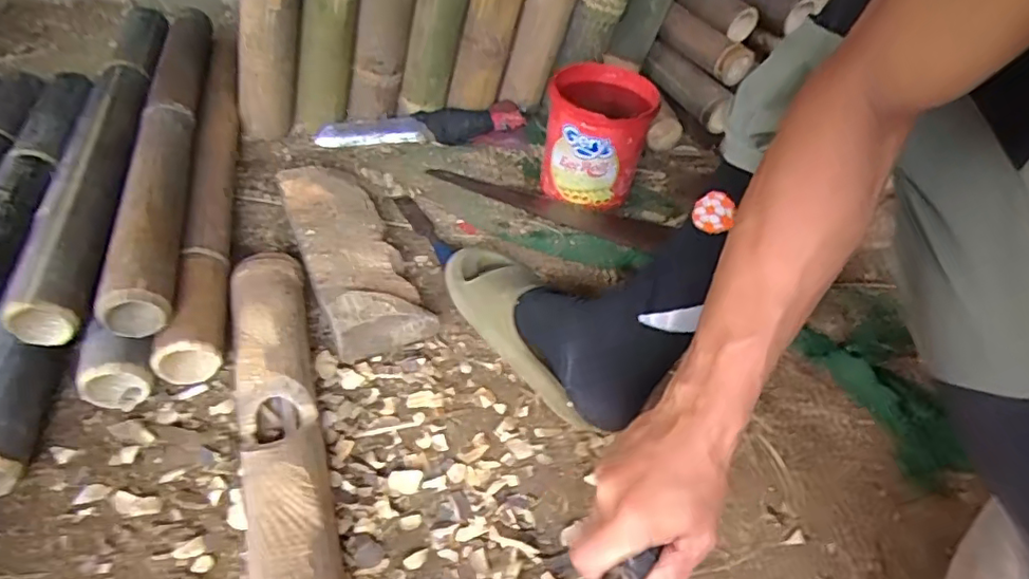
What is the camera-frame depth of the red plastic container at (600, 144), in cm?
85.2
